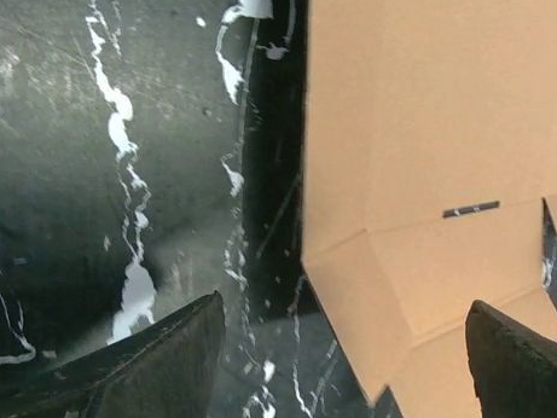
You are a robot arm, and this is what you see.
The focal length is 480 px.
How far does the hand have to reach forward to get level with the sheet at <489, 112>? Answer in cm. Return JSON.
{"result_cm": 15.1}
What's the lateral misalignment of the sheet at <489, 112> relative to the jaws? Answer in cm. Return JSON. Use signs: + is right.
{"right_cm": 8.1}
